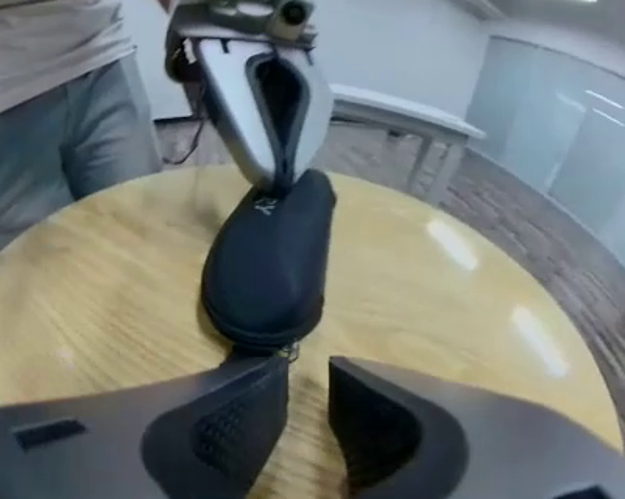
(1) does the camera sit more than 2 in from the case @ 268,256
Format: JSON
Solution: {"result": true}
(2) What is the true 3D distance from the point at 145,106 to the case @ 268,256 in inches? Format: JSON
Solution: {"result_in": 13.5}
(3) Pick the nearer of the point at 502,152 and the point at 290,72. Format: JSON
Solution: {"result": "point at 290,72"}
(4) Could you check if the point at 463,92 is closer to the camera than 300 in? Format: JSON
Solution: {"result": true}
